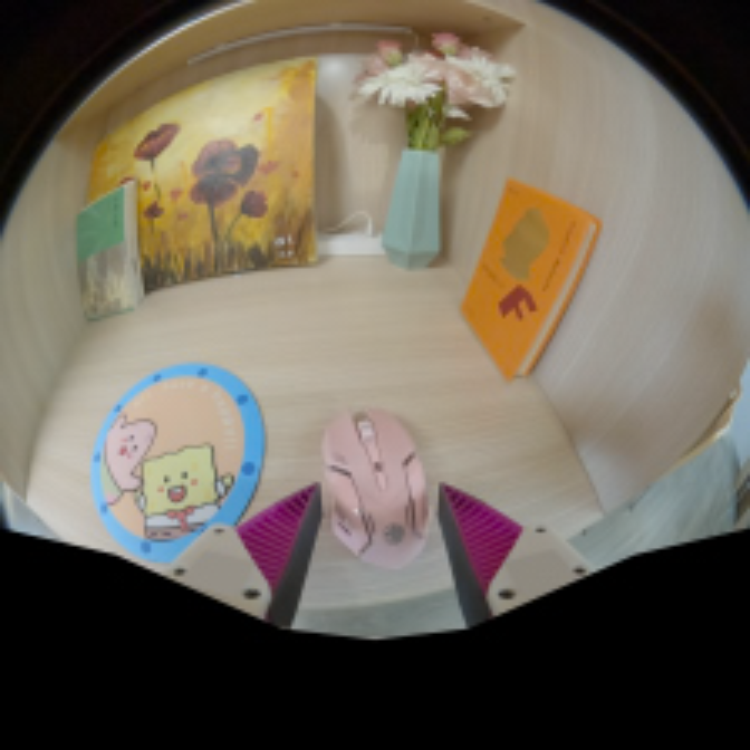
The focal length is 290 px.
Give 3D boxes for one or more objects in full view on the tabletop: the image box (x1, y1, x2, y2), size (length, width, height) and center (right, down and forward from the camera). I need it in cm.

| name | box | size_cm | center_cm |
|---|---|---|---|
| pink computer mouse | [321, 408, 429, 569] | [10.8, 6.1, 4.1] | [-0.1, 7.7, 18.6] |

